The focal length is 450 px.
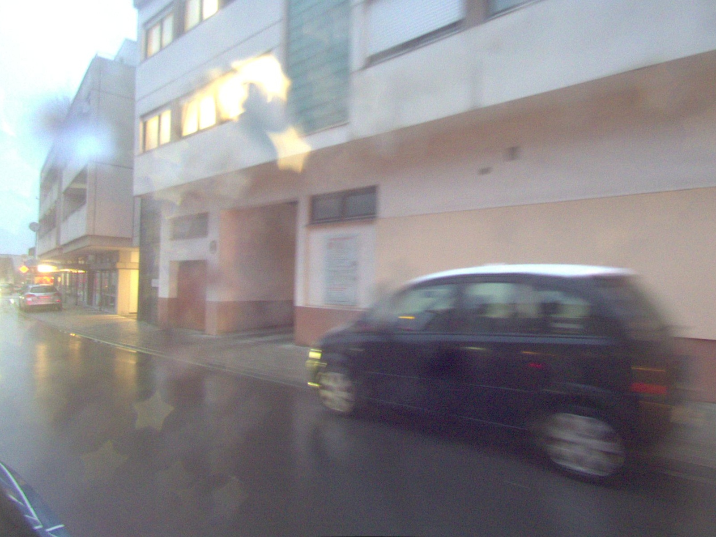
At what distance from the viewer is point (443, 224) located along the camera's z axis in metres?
7.91

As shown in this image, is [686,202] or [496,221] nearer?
[686,202]

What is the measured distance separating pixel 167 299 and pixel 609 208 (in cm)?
1314

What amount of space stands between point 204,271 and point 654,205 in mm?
11889

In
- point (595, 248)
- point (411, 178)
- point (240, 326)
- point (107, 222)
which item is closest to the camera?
point (595, 248)

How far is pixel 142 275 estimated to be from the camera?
1845 centimetres

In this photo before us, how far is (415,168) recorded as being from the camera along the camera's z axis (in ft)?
27.6

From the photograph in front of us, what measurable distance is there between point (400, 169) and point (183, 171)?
23.0 ft

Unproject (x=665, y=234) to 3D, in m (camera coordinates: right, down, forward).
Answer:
(4.00, -0.43, 5.68)

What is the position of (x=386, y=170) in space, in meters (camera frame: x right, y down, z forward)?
(0.57, -1.89, 8.82)

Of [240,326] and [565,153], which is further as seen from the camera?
[240,326]

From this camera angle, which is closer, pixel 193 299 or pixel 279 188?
pixel 279 188

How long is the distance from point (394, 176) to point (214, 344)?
737 centimetres

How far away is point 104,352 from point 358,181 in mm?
6905

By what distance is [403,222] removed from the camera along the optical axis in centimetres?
852

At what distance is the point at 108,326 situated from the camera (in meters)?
16.5

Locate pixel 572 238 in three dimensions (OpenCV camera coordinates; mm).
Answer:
(3143, -427, 6441)

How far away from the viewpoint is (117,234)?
19761 mm

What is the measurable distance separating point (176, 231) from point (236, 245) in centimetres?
290

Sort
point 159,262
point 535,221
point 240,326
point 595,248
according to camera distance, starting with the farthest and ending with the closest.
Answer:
point 159,262, point 240,326, point 535,221, point 595,248

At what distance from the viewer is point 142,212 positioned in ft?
60.7

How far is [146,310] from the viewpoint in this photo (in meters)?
18.3

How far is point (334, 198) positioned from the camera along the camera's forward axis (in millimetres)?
9926
